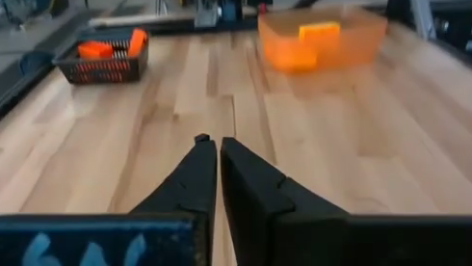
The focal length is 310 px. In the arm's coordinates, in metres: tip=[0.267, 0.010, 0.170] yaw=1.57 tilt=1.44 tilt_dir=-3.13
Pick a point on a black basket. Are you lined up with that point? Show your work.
Black basket: pixel (122, 68)
Spot straight below the gripper: below the image
Gap right in the image ≈ -0.141 m
Gap up in the image ≈ 0.404 m
Image right, in the arm's axes = (cos(yaw), sin(yaw)) = (cos(1.57), sin(1.57)) = (0.001, 1.000)
Image up, in the arm's axes = (-sin(yaw), cos(yaw)) = (-1.000, 0.001)
Move = gap right * image right + gap up * image up = -0.141 * (0.001, 1.000) + 0.404 * (-1.000, 0.001) = (-0.404, -0.141) m
Goal = tip + move = (0.267, 0.010) + (-0.404, -0.141) = (-0.137, -0.131) m
Length of the move = sqrt((-0.404)^2 + (-0.141)^2) = 0.428 m
Lined up (within 0.02 m)? 0.428 >= 0.02, so no
